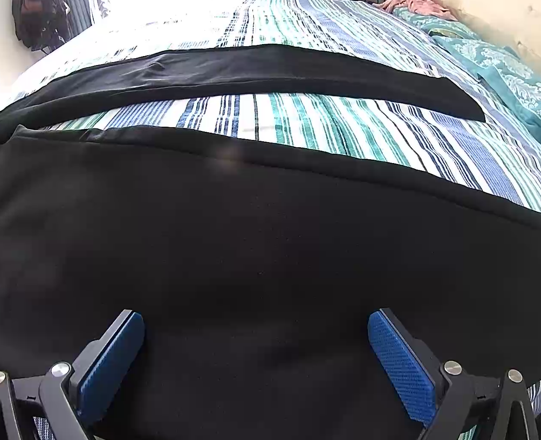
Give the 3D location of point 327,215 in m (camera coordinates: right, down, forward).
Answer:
(0.030, -0.002, 0.136)

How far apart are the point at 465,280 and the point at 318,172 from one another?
4.26 inches

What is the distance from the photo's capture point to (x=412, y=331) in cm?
10.2

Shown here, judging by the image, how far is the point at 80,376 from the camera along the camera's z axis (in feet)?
0.174

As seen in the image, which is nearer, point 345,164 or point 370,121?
point 345,164

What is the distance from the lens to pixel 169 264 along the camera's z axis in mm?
112

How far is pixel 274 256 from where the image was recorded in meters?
0.120

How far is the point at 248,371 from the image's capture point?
0.300 feet

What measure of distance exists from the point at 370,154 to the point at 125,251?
170 mm

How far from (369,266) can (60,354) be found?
0.157 m

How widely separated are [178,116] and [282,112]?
85mm

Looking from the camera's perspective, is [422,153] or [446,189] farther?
[422,153]

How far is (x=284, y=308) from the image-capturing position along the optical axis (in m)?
0.107

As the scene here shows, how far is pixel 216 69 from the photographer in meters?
0.269

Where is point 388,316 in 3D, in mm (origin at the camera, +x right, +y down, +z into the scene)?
(50, 39, 96)

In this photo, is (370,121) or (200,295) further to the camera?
(370,121)

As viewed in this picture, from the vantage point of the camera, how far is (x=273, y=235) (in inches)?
4.97

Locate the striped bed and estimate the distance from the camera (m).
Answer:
(336,130), 0.194 m
